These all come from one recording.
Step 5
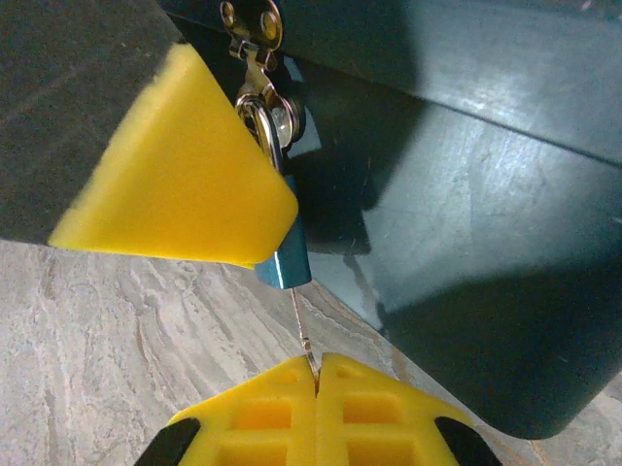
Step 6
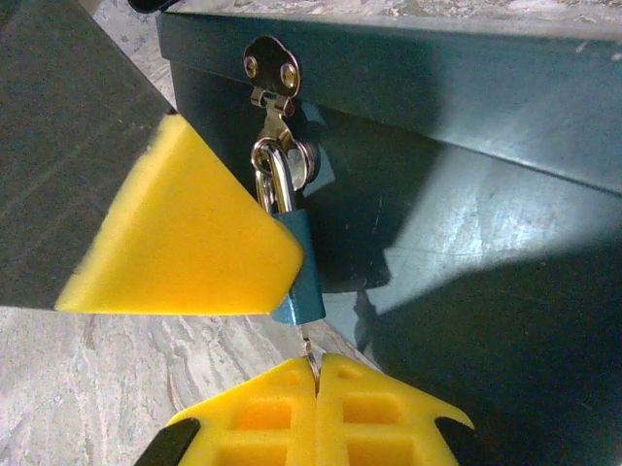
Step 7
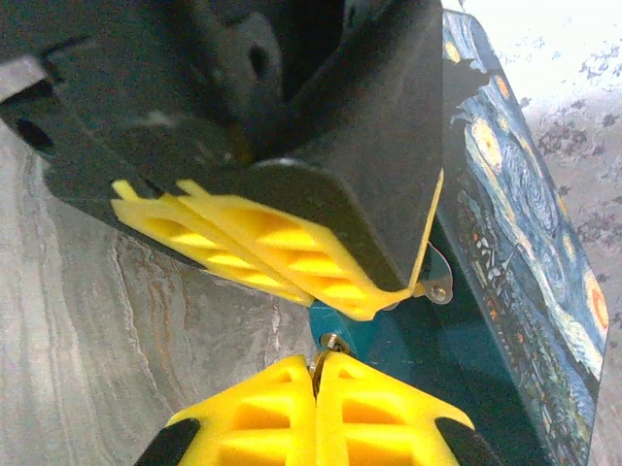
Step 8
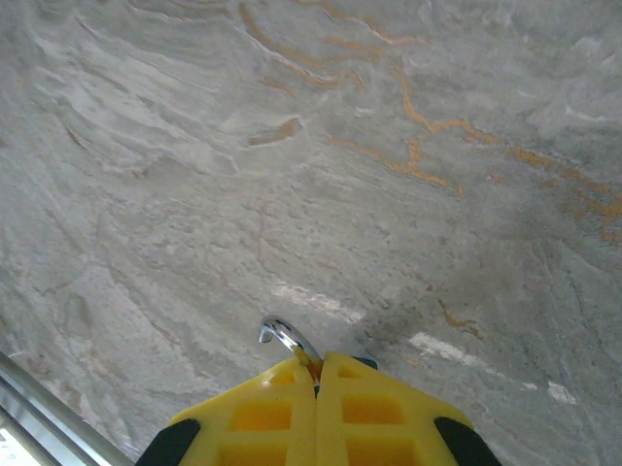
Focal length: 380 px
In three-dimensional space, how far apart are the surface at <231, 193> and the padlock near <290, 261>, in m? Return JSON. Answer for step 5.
{"result_m": 0.025}
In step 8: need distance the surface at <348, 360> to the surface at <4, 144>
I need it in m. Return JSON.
{"result_m": 0.284}
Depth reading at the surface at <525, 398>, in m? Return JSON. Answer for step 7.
{"result_m": 0.112}
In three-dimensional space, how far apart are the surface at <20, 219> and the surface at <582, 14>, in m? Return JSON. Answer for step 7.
{"result_m": 0.512}
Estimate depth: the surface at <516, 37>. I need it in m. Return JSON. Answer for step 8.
{"result_m": 0.097}
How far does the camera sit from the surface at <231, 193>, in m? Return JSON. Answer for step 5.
{"result_m": 0.067}
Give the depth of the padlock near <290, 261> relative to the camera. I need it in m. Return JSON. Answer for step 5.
{"result_m": 0.085}
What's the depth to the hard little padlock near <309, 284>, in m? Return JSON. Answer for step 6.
{"result_m": 0.087}
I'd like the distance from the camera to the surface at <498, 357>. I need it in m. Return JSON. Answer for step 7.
{"result_m": 0.109}
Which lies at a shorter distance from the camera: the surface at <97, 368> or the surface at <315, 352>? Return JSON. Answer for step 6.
{"result": "surface at <315, 352>"}
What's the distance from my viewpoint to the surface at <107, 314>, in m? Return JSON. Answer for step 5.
{"result_m": 0.212}
